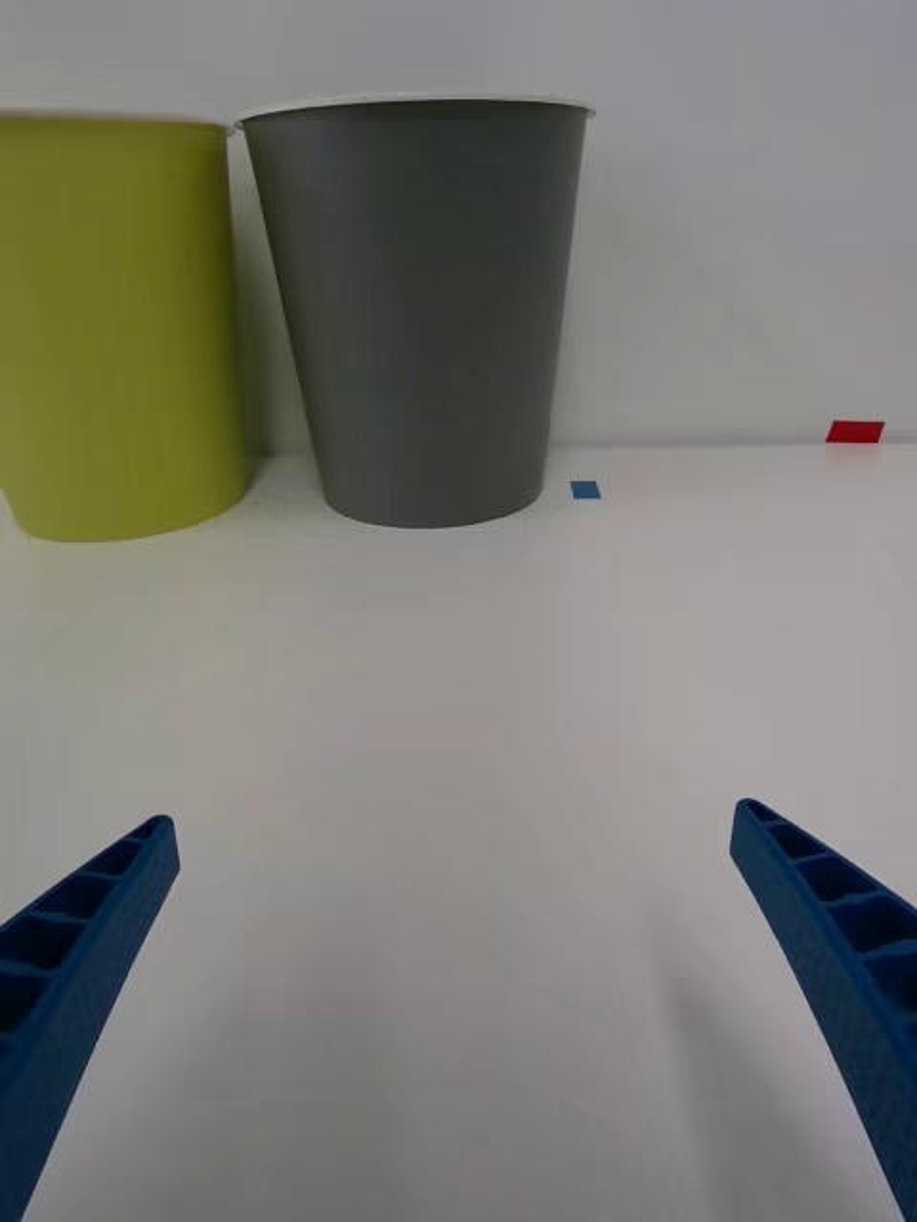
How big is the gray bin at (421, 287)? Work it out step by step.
True size ≈ 22.6 cm
Edge pixels: (416, 100), (416, 526)
Size in pixels = 526 − 100 = 426 px
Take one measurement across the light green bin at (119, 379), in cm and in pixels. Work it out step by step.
True size ≈ 22.9 cm
Edge pixels: (123, 119), (123, 537)
Size in pixels = 537 − 119 = 418 px
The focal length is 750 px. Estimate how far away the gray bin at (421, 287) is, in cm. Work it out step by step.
Depth = focal length × true size ÷ size in pixels = 750 × 22.6 ÷ 426 = 39.8 cm
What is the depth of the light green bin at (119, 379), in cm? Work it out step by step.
Depth = focal length × true size ÷ size in pixels = 750 × 22.9 ÷ 418 = 41.1 cm
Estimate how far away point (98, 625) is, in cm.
37.7
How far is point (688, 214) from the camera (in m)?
0.55
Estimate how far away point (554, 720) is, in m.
0.30
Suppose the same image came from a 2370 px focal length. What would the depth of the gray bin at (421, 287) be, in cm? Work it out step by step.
Depth = focal length × true size ÷ size in pixels = 2370 × 22.6 ÷ 426 = 125.7 cm
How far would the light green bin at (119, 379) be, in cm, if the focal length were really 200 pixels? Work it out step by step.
Depth = focal length × true size ÷ size in pixels = 200 × 22.9 ÷ 418 = 11.0 cm
